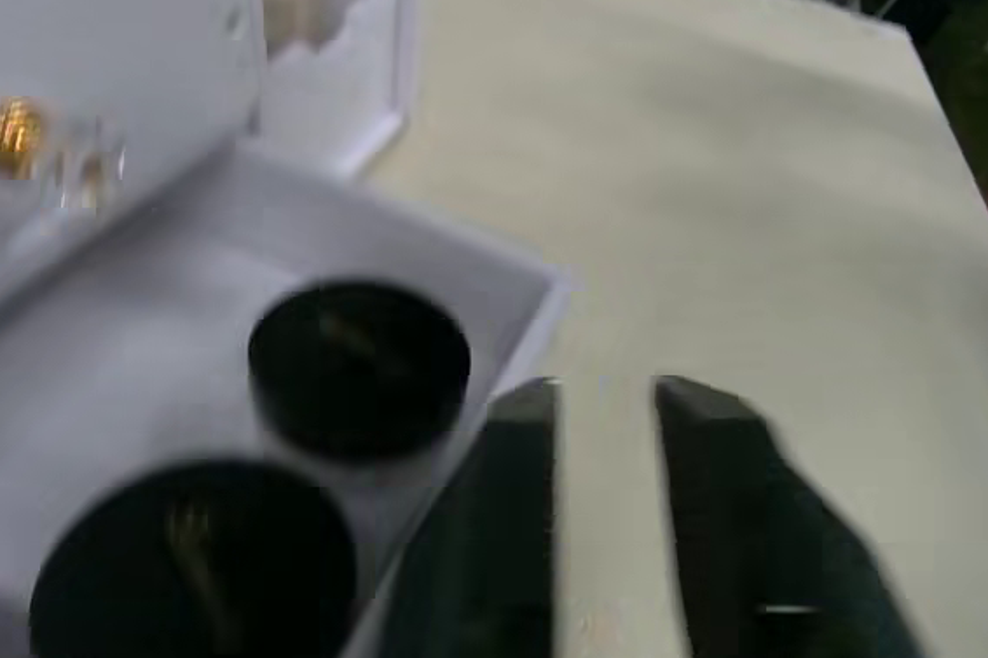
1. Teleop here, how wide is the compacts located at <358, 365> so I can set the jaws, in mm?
About 48 mm.
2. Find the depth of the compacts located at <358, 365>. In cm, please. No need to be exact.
About 16 cm.
